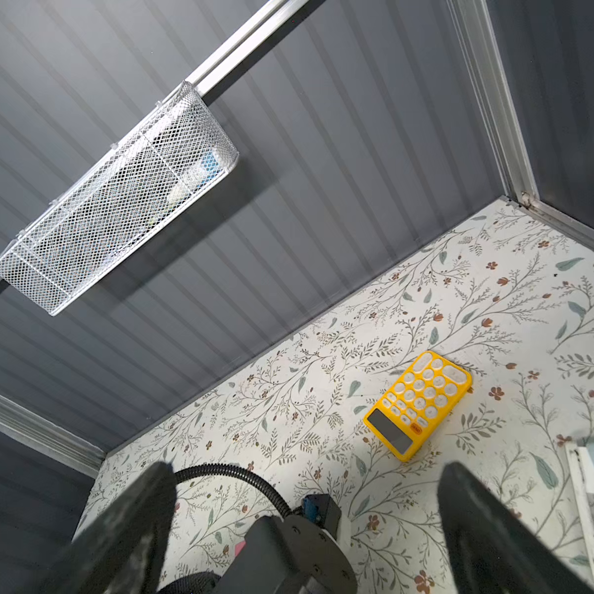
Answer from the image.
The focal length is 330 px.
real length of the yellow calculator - 13.9 cm
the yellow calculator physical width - 8.1 cm
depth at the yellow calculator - 44.2 cm
